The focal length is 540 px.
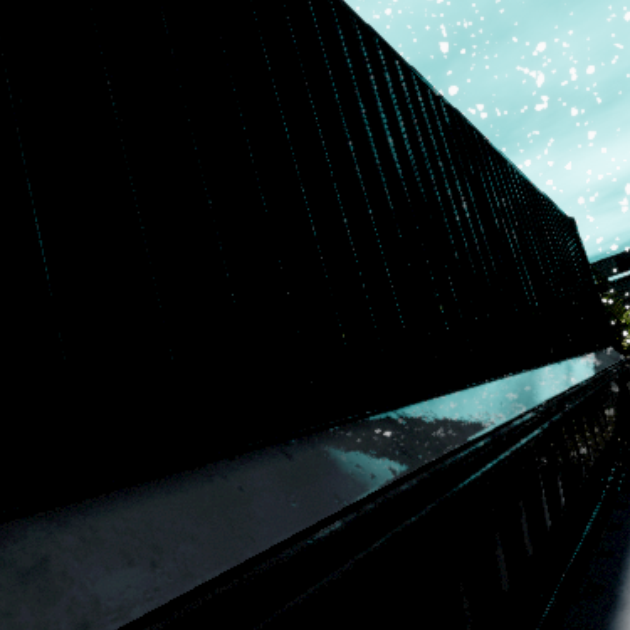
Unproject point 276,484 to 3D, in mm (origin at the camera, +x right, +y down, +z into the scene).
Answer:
(-95, 438, 1368)

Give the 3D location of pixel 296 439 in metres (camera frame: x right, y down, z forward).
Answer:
(-0.05, 0.37, 1.59)

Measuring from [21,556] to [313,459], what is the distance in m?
0.81

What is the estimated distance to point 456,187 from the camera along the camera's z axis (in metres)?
4.06

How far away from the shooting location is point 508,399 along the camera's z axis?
3055 millimetres

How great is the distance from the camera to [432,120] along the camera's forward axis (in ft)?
13.6

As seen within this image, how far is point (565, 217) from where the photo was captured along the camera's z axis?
9.01 meters

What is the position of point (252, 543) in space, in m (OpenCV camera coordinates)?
(-0.13, 0.50, 1.16)

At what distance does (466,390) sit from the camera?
9.15 ft

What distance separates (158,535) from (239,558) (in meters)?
0.17

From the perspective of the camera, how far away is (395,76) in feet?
12.2

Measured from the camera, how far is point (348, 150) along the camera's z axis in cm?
269

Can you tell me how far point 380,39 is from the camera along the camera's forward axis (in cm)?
366

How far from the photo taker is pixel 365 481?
1.58 metres

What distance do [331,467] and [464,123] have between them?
167 inches

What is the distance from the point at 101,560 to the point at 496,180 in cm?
518

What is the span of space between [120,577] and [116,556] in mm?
42
